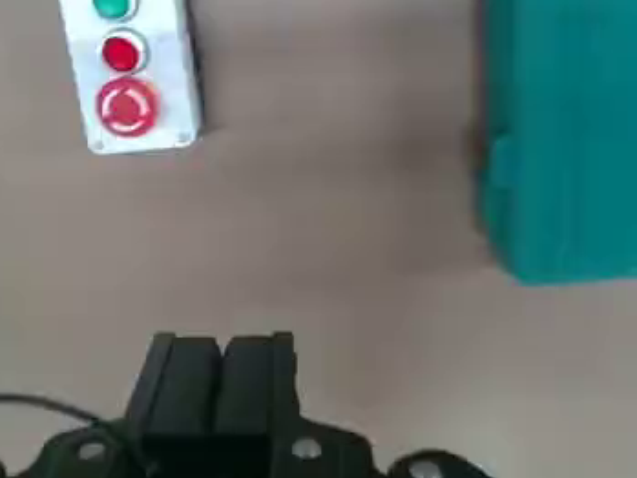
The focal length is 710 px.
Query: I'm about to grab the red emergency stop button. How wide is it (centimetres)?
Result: 4.0 centimetres
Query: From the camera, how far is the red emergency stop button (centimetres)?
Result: 44.1 centimetres
